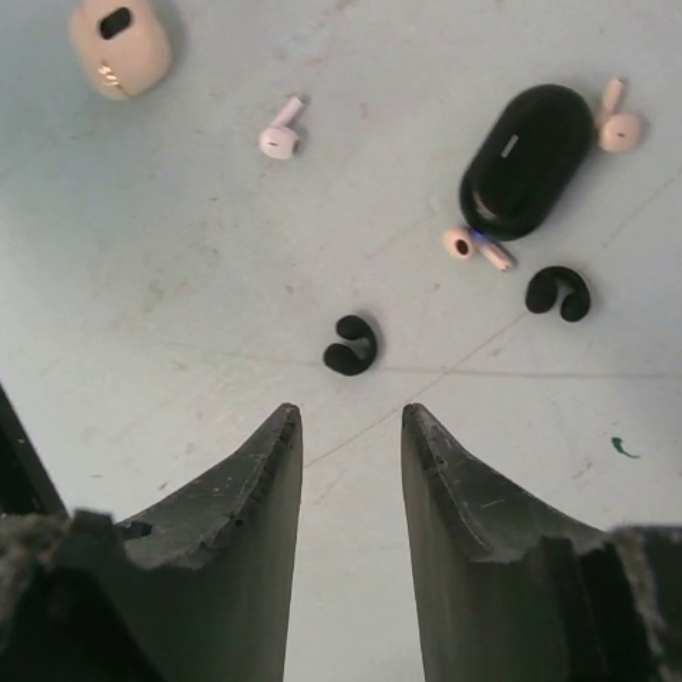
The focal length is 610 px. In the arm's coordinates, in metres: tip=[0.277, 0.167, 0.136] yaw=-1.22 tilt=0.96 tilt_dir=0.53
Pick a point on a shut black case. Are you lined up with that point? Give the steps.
Shut black case: pixel (526, 155)
Where the gripper would land, going straight down: (425, 396)
Error right in the picture ≈ 0.046 m
Error up in the picture ≈ 0.096 m
Picture right, in the arm's axes = (cos(yaw), sin(yaw)) = (cos(-1.22), sin(-1.22)) = (0.344, -0.939)
Picture up, in the arm's axes = (-sin(yaw), cos(yaw)) = (0.939, 0.344)
Move = error right × picture right + error up × picture up = 0.046 × (0.344, -0.939) + 0.096 × (0.939, 0.344) = (0.106, -0.010) m
New position = tip + move = (0.277, 0.167) + (0.106, -0.010) = (0.383, 0.157) m
Distance to move = √(0.106² + (-0.010)²) = 0.106 m
Lined up (within 0.02 m)? 0.106 ≥ 0.02, so no
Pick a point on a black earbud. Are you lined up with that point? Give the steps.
Black earbud: pixel (354, 353)
Where the gripper would land, going straight down: (425, 396)
Error right in the picture ≈ -0.031 m
Error up in the picture ≈ 0.020 m
Picture right, in the arm's axes = (cos(yaw), sin(yaw)) = (cos(-1.22), sin(-1.22)) = (0.344, -0.939)
Picture up, in the arm's axes = (-sin(yaw), cos(yaw)) = (0.939, 0.344)
Move = error right × picture right + error up × picture up = -0.031 × (0.344, -0.939) + 0.020 × (0.939, 0.344) = (0.008, 0.036) m
New position = tip + move = (0.277, 0.167) + (0.008, 0.036) = (0.285, 0.203) m
Distance to move = √(0.008² + 0.036²) = 0.037 m
Lined up (within 0.02 m)? 0.037 ≥ 0.02, so no
